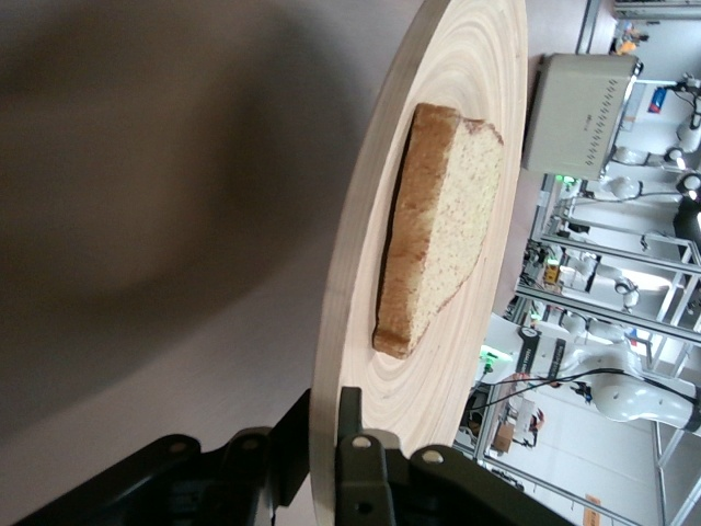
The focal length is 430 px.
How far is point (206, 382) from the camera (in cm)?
22.3
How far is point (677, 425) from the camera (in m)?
0.969
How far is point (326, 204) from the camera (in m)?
0.283
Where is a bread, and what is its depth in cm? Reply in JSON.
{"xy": [451, 169], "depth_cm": 14.9}
